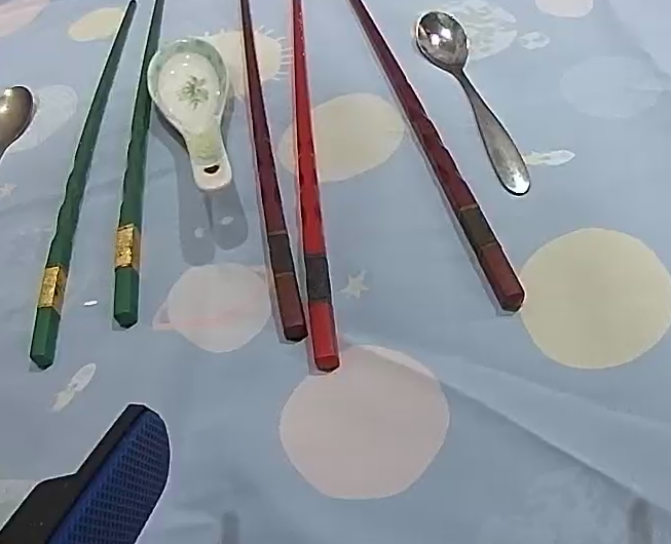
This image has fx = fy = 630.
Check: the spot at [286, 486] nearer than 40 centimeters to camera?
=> Yes
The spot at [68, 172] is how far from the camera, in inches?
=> 10.3 inches
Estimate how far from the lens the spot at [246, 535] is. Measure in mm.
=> 160 millimeters
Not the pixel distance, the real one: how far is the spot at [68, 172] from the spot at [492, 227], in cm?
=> 18.0 centimeters
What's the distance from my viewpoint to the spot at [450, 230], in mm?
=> 215 millimeters
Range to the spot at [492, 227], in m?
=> 0.214 meters
